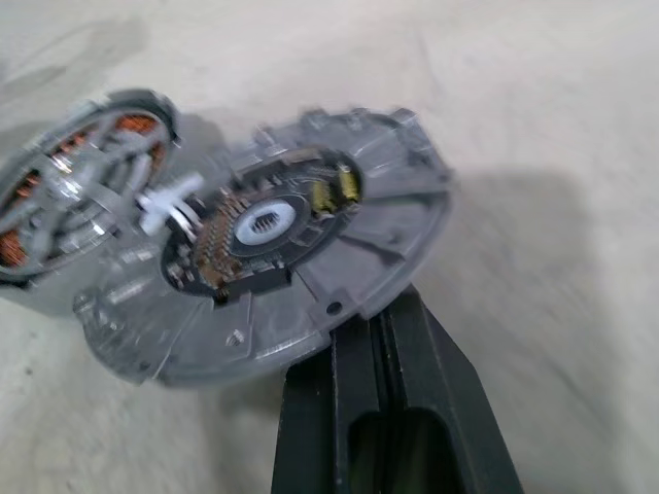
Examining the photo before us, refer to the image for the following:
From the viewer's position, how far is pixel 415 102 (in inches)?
6.38

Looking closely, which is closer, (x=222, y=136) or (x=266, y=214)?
(x=266, y=214)

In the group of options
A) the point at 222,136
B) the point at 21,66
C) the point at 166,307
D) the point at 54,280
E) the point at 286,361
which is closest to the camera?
the point at 286,361

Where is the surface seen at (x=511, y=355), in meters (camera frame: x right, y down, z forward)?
(0.047, 0.027, 0.101)

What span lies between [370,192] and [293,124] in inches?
1.78

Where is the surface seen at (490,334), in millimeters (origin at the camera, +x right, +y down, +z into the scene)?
(43, 23, 105)

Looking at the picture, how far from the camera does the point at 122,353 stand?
0.089 meters

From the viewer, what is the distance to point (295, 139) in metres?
0.122

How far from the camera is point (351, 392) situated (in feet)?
0.198

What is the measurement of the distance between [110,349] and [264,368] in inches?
1.71

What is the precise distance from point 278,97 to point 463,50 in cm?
8.5

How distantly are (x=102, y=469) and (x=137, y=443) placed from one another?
0.042ft

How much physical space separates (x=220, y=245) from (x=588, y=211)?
0.345 ft

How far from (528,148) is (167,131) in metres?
0.140

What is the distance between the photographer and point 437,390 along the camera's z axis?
59mm

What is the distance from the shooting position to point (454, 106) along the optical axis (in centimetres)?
15.5

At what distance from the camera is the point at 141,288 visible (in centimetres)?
10.2

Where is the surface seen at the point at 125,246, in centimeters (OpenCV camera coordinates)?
(-5.9, 0.0, 12.0)

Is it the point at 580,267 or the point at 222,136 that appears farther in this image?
the point at 222,136

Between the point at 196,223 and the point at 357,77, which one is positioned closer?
the point at 196,223

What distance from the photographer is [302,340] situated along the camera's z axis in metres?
0.070

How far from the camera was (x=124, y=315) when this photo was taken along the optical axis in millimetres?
97

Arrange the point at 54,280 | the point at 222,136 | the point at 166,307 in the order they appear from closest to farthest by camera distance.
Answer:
the point at 166,307
the point at 54,280
the point at 222,136
